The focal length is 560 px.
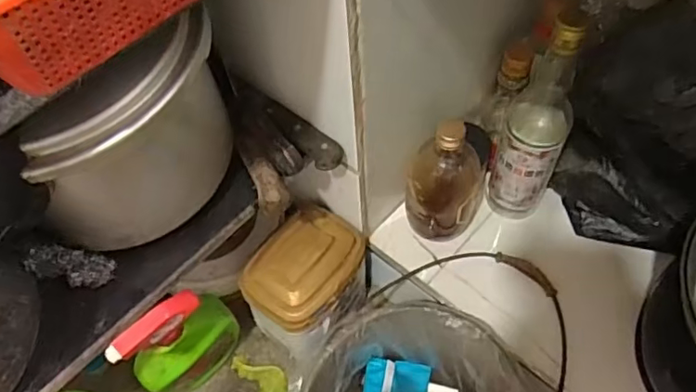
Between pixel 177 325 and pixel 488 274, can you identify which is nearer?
pixel 177 325

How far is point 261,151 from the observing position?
22.47 inches

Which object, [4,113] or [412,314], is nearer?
[4,113]

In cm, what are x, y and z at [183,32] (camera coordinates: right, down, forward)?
(-12.6, -12.5, 42.8)

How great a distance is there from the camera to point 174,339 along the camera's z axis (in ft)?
1.869

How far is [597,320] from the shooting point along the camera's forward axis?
2.303ft

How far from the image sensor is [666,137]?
1.981ft

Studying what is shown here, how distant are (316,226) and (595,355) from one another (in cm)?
38.4

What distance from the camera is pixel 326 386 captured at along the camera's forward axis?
601 millimetres

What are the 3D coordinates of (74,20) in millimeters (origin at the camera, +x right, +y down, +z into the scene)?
(-131, -84, 268)

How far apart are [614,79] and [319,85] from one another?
338 millimetres

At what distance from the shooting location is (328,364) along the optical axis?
1.968ft

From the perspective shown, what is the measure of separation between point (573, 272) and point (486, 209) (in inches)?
5.33

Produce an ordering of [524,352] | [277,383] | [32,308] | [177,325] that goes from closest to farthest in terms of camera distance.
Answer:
[32,308]
[177,325]
[524,352]
[277,383]

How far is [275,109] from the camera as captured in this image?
606 millimetres

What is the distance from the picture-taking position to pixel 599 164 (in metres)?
0.672

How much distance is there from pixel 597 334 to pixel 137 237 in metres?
0.557

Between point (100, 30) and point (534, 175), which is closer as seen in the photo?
point (100, 30)

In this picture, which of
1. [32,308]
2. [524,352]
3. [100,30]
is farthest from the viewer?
[524,352]

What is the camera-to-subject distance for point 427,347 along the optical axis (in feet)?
2.198

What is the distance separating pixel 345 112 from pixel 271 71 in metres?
0.114

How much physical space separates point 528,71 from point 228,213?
0.362m

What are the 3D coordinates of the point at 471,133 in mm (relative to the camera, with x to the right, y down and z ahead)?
(165, -84, 744)
